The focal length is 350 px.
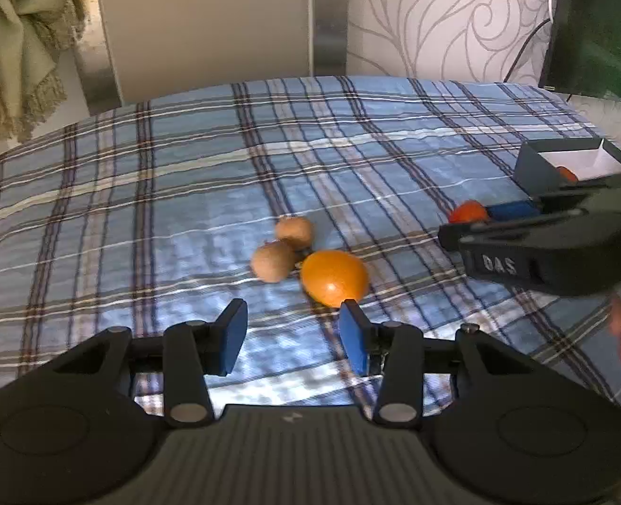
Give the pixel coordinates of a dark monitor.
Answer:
(603, 13)

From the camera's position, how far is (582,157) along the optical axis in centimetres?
30.5

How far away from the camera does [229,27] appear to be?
1.309 ft

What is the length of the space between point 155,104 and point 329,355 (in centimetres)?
30.5

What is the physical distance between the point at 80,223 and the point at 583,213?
33.4cm

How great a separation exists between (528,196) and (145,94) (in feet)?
1.626

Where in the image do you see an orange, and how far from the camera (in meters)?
(334, 277), 0.190 meters

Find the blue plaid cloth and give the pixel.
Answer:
(153,212)

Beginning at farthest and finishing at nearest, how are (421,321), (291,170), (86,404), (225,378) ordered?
(291,170)
(421,321)
(225,378)
(86,404)

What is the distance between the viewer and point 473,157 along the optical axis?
0.323m

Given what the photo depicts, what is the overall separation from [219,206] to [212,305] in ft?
0.301

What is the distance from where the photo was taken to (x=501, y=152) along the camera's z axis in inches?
13.33

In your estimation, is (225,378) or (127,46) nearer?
(225,378)

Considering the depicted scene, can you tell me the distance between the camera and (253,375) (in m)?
0.173

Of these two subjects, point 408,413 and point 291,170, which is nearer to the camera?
point 408,413

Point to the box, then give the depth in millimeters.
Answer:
(536,165), 264 millimeters

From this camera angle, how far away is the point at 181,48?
40.0 cm

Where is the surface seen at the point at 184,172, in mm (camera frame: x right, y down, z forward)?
(-112, -70, 295)

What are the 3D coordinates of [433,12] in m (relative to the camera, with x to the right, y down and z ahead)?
(0.226, -0.419, 0.494)

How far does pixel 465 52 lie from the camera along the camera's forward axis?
1.850 ft

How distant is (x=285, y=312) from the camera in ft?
0.657
